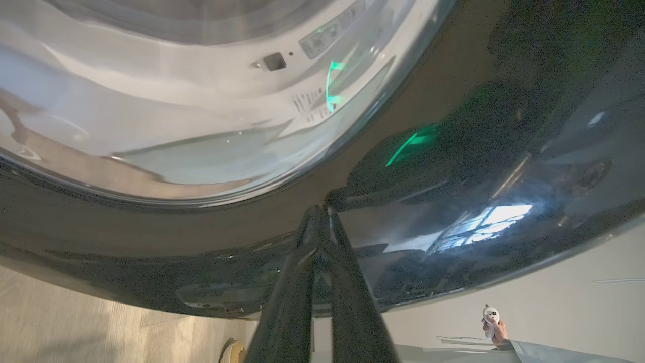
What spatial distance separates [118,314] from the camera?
0.543 m
